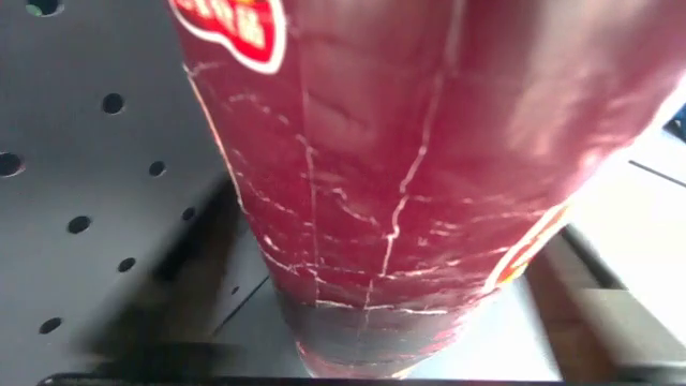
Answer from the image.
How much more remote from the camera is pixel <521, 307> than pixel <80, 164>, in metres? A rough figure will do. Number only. 0.12
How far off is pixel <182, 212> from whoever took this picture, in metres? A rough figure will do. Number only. 0.12
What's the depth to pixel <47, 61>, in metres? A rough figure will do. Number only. 0.07
